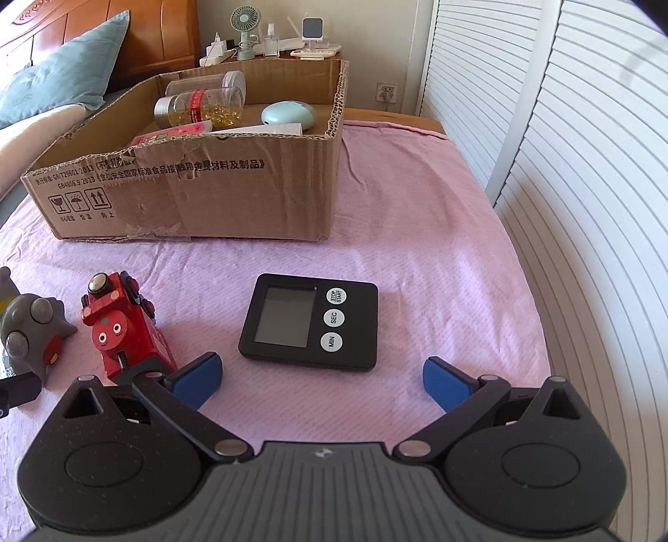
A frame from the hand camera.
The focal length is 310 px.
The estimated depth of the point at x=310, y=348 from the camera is 0.151 m.
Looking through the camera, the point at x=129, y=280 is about 0.131 m away.
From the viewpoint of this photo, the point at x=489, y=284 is 0.181 m away.
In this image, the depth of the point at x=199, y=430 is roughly 0.062 m.
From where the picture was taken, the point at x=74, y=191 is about 0.163 m away.
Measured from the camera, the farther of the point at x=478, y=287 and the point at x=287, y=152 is the point at x=478, y=287.
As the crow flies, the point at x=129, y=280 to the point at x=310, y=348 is 0.097 m.
